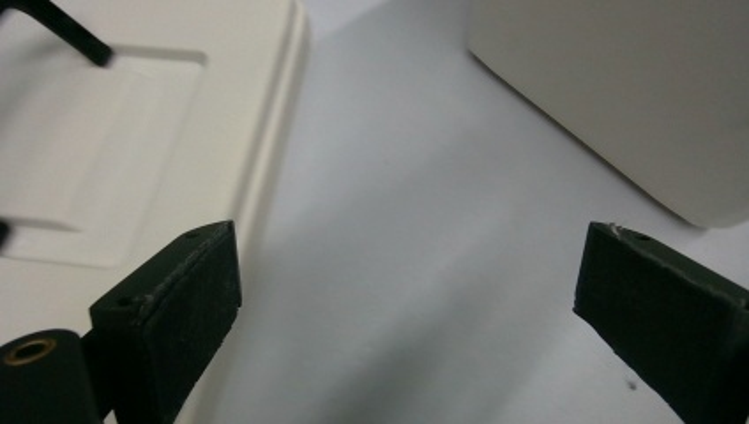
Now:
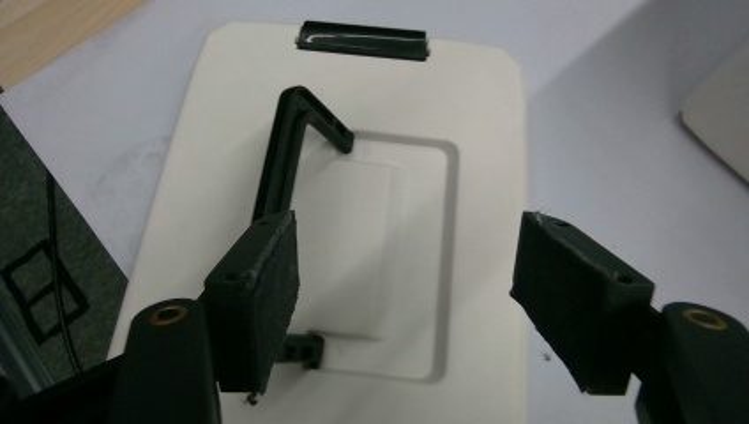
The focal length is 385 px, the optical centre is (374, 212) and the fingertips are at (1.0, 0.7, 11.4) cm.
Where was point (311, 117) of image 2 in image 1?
[24, 5]
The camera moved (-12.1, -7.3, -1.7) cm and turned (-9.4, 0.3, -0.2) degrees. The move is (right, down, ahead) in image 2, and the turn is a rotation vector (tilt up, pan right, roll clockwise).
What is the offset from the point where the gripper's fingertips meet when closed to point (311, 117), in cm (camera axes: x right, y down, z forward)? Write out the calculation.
Match in image 1: (24, 5)
Lens distortion: small
With the camera's turn undone = (24, 5) rotated by (9.4, -0.3, 0.2) degrees = (-19, -88)
Parallax in x = -19 - 311 = -330 px
Pixels from centre = -19 - 374 = -393 px
Depth = (focal length × move right - pixels from centre × move ahead) / parallax = (385 × (-12.1) - (-393) × (-1.7)) / (-330) = (-4658.5 - 668.1) / (-330) = -5326.6 / (-330) = 16.1 cm
Right of the camera = (x - centre x) × depth / focal length = (311 - 374) × 16.1 / 385 = -2.6 cm
Down from the camera = (y - centre y) × depth / focal length = (117 - 212) × 16.1 / 385 = -4.0 cm
From the fingertips = (right, down, depth) - fingertips = (-2.6, -4.0, 16.1) - (1.0, 0.7, 11.4) = (-3.6, -4.7, 4.7) cm
Would the fingertips close on that exact spot? no
